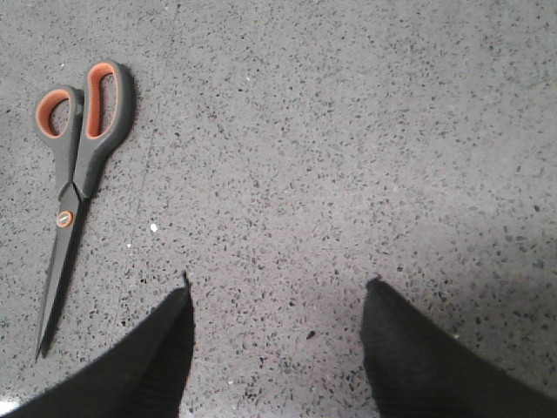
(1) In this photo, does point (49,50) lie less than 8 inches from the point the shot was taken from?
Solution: no
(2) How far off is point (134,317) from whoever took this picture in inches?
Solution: Around 9.4 inches.
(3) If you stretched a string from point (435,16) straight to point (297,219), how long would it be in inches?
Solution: Just about 5.8 inches.
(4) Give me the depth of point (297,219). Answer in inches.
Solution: Its depth is about 9.2 inches.
